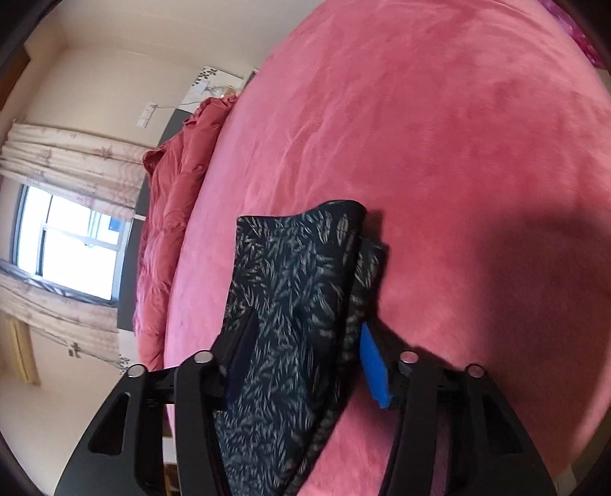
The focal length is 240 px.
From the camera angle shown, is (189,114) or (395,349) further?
(189,114)

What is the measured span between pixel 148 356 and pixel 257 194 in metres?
1.187

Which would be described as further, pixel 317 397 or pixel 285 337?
pixel 285 337

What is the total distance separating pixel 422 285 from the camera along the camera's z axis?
7.8cm

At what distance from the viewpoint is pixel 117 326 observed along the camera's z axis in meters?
1.419

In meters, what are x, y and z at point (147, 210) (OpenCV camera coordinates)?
(-1.185, -0.344, 1.458)

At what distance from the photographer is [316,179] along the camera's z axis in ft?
0.513

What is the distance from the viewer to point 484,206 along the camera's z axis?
0.063 m

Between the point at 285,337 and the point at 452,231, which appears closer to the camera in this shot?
the point at 452,231

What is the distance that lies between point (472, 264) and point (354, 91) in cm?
14.9

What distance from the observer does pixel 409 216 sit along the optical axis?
0.295 ft

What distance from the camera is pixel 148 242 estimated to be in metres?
1.218

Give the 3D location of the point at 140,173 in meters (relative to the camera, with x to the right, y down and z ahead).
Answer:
(-1.260, -0.630, 1.404)

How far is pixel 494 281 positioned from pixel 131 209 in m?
1.976

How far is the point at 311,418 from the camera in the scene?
0.094 m

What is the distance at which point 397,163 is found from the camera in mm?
100

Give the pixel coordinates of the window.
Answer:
(72, 244)

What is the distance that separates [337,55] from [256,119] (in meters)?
0.227

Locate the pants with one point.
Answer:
(294, 289)
